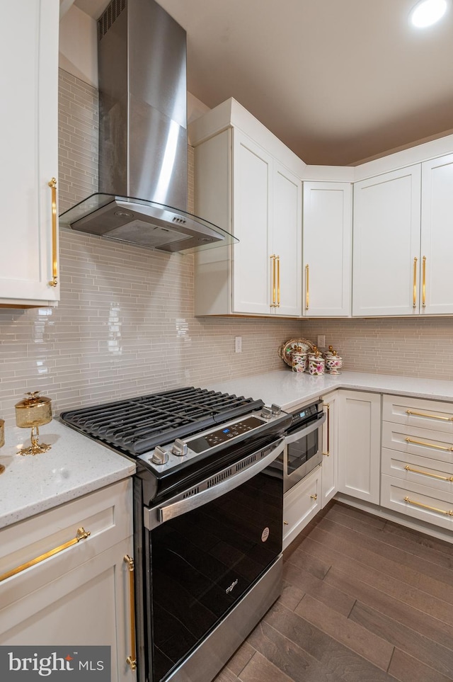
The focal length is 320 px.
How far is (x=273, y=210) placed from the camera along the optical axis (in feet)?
6.88

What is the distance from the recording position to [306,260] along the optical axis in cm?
245

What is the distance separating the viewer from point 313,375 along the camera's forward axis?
8.32ft

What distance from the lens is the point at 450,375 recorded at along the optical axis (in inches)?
93.3

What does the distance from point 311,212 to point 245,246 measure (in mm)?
882

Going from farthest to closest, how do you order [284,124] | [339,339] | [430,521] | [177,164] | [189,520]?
1. [339,339]
2. [284,124]
3. [430,521]
4. [177,164]
5. [189,520]

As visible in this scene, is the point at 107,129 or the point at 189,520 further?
the point at 107,129

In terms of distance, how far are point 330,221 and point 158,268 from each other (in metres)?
1.44

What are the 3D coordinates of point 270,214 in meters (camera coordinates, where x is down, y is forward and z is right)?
(-0.81, 2.06, 0.28)

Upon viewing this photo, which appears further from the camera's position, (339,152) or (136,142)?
(339,152)

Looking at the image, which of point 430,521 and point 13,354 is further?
point 430,521

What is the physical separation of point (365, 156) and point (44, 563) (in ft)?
11.0

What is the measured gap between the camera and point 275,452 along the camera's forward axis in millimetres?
1424

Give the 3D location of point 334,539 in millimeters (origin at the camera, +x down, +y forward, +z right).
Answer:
(1231, 1990, 670)

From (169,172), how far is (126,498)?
1367 mm

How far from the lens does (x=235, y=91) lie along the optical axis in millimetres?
1973

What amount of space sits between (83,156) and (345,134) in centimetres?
200

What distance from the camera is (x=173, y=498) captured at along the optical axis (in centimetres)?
96

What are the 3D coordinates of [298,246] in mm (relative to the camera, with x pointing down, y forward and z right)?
(-706, 2402, 539)

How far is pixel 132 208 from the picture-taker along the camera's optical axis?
114 cm

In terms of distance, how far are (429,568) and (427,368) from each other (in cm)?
132

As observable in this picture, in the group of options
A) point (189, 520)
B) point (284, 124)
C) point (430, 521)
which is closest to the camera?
point (189, 520)

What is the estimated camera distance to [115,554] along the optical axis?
3.05ft
